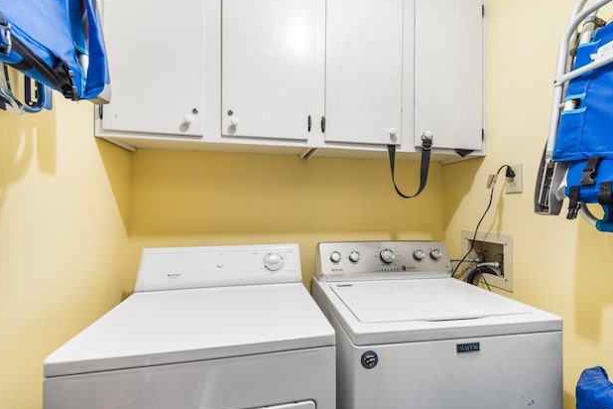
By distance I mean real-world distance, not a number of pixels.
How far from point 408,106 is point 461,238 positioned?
2.68 feet

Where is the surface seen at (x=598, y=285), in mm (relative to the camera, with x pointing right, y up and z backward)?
(1002, -277, -994)

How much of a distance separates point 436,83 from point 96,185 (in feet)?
5.12

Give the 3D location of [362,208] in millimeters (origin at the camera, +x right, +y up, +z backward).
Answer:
(334, -27, -1745)

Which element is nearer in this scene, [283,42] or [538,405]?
[538,405]

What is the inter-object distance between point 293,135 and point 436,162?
1.03 metres

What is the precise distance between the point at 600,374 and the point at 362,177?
48.8 inches

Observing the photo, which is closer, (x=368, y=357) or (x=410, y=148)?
(x=368, y=357)

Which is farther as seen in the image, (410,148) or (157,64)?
(410,148)

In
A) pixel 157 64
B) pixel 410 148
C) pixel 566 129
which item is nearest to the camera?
pixel 566 129

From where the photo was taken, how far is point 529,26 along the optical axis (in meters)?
1.25

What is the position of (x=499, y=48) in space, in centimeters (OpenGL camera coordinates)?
(93, 75, -141)

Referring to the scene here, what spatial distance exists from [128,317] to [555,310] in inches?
61.1

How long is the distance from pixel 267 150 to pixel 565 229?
132 cm

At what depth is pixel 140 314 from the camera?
967mm

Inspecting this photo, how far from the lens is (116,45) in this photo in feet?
3.77

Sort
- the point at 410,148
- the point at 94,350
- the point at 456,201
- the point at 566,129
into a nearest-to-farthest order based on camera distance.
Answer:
the point at 94,350 → the point at 566,129 → the point at 410,148 → the point at 456,201

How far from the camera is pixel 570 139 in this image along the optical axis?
83cm

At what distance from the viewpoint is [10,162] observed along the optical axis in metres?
0.76

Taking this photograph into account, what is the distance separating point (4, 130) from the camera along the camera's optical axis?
2.45 ft

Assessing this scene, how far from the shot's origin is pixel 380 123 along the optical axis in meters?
1.37

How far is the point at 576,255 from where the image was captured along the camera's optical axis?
41.8 inches

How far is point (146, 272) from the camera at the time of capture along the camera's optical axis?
4.08ft
